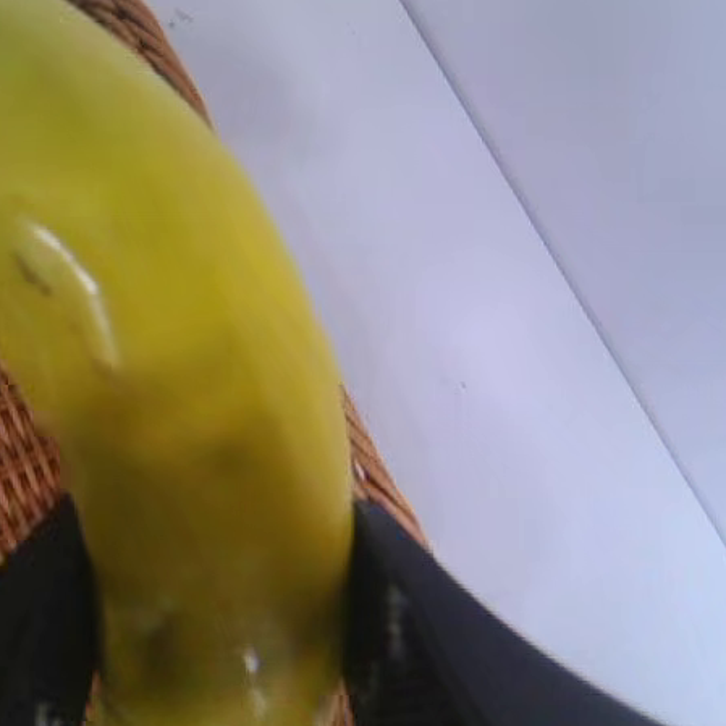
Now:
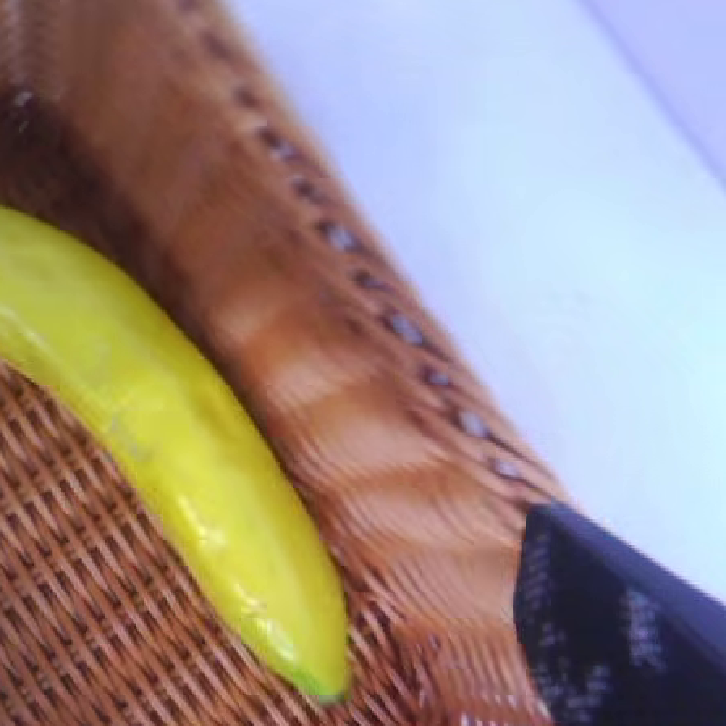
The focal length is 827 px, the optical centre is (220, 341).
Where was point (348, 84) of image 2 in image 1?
[312, 178]
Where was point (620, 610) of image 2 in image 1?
on the gripper
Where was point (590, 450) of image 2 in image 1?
[460, 535]
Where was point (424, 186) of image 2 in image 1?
[360, 279]
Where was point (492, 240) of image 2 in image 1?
[409, 337]
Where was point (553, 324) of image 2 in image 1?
[448, 419]
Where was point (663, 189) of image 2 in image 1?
[559, 323]
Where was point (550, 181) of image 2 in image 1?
[466, 297]
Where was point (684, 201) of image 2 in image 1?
[574, 336]
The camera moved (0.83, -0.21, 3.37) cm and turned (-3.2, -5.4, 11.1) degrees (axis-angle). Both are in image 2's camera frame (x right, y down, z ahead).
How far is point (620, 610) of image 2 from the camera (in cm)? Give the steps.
Same point in image 1: it moves with the camera, so can't triangulate
Estimated depth ≈ 9.6 cm
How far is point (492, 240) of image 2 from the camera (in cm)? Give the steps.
Same point in image 1: (409, 337)
Lens distortion: small
Corrected for the turn = (409, 337) rotated by (3.2, 5.4, -11.1) degrees = (484, 245)
Disparity in x = 484 - 492 = -8 px, too small to triangulate
Estimated depth ≈ 33.0 cm
